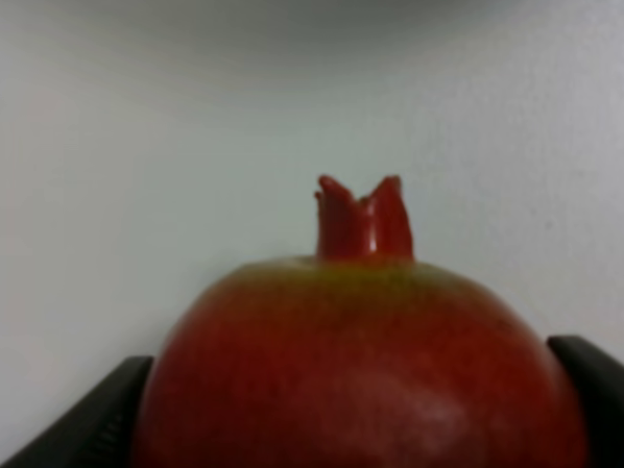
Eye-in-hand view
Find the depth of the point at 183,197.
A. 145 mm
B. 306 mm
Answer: A. 145 mm
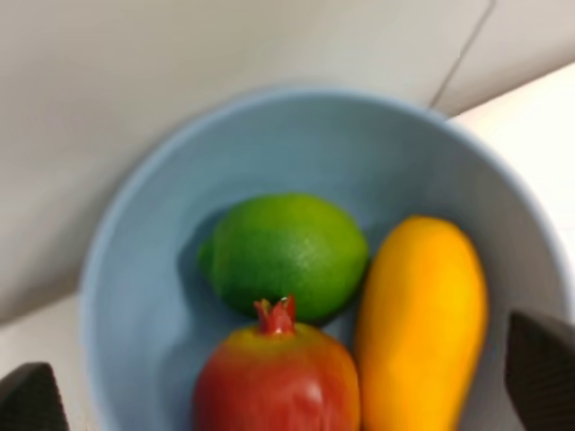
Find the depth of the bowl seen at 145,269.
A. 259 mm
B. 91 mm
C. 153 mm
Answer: A. 259 mm
